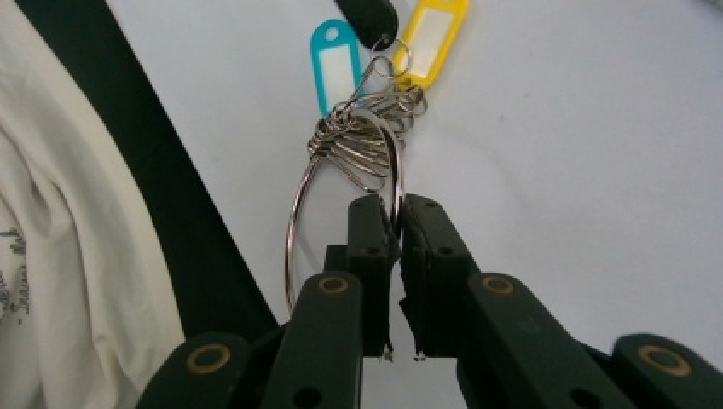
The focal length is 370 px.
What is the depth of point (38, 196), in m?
0.274
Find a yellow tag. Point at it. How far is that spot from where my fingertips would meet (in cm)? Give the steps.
Where the fingertips would meet: pixel (390, 225), depth ≈ 11.2 cm
Yellow tag: pixel (433, 33), depth ≈ 15.8 cm
Ahead = object depth − fingertip depth = 15.8 − 11.2 = 4.6 cm
Right of the fingertips ≈ 2.3 cm
Down from the fingertips ≈ -8.0 cm
Distance = √(ahead² + right² + down²) = √(4.6² + 2.3² + (-8.0)²) = 9.5 cm
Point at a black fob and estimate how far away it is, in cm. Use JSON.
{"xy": [369, 17], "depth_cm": 16.0}
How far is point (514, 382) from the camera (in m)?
0.052
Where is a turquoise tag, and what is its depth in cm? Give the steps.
Pixel: (336, 53)
Edge pixels: (314, 69), (361, 62)
Apparent size = √((361 − 314)² + (69 − 62)²) = 48 px
Actual size ≈ 2.3 cm
Distance = focal length × actual size ÷ apparent size = 370 × 2.3 ÷ 48 = 17.7 cm
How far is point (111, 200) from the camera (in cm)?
28.2
